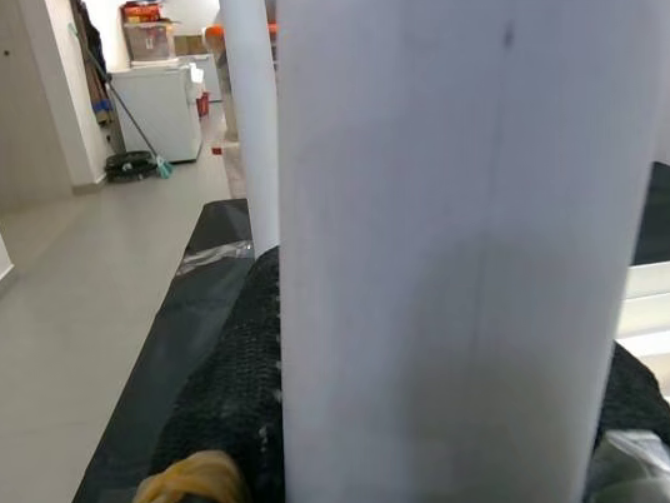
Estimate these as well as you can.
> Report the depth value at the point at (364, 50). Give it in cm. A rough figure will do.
Around 5 cm.
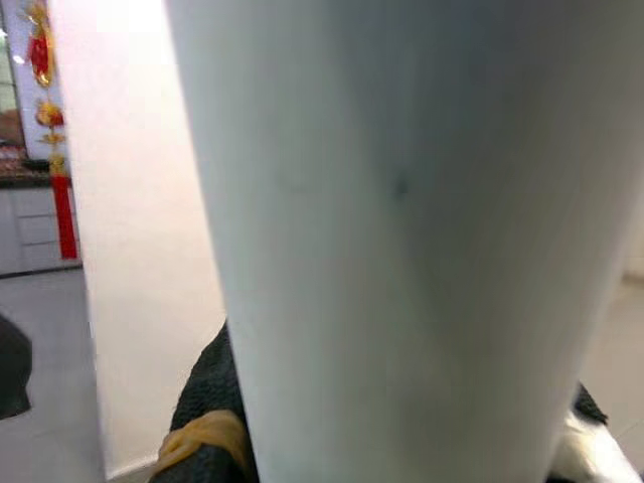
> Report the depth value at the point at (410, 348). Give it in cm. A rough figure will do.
Around 5 cm.
